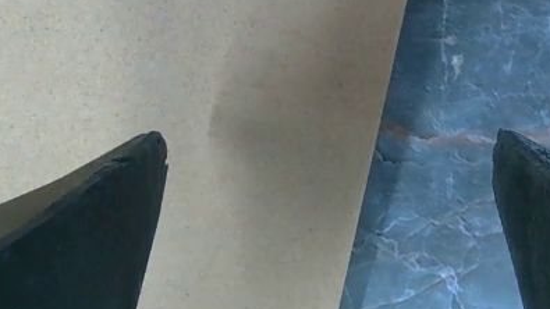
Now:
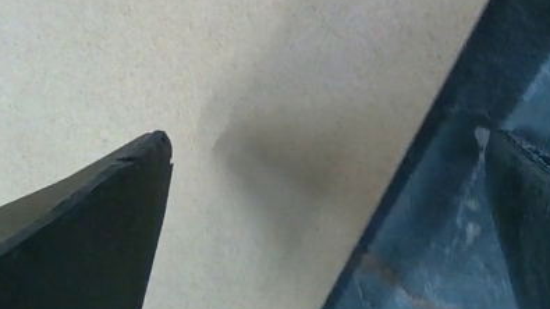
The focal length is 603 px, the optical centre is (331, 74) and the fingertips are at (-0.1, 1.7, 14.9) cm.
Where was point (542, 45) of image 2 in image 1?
out of view
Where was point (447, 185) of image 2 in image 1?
[425, 32]
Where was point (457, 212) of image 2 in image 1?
[440, 51]
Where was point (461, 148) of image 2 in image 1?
out of view
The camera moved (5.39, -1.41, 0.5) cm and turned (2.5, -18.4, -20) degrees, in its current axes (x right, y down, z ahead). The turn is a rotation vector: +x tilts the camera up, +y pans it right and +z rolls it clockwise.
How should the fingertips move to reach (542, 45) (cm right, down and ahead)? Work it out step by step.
Same point in image 1: out of view, so can't triangulate
Depth ≈ 14.7 cm
Right of the camera = (x − centre x) × depth ÷ focal length = (542 − 331) × 14.7 ÷ 603 = 5.1 cm
Down from the camera = (y − centre y) × depth ÷ focal length = (45 − 74) × 14.7 ÷ 603 = -0.7 cm
From the fingertips = (right, down, depth) − fingertips = (5.1, -0.7, 14.7) − (-0.1, 1.7, 14.9) = (5.2, -2.4, -0.2) cm
If I closed now, would that point be between the fingertips? no
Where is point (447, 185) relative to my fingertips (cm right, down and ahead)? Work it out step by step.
Same point in image 1: (425, 32)
Lens distortion: small
With the camera's turn undone = (425, 32) rotated by (-2.5, 18.4, 20) degrees = (643, 130)
Shift in x = 643 − 447 = 196 px
Pixels from centre = 643 − 331 = 312 px
Depth = (focal length × move right − pixels from centre × move ahead) ÷ shift = (603 × 5.39 − 312 × 0.5) ÷ 196 = (3250.17 − 156) ÷ 196 = 3094.17 ÷ 196 = 15.8 cm
Right of the camera = (x − centre x) × depth ÷ focal length = (447 − 331) × 15.8 ÷ 603 = 3.0 cm
Down from the camera = (y − centre y) × depth ÷ focal length = (185 − 74) × 15.8 ÷ 603 = 2.9 cm
From the fingertips = (right, down, depth) − fingertips = (3.0, 2.9, 15.8) − (-0.1, 1.7, 14.9) = (3.1, 1.2, 0.9) cm
If I closed now, would that point be between the fingertips? maybe
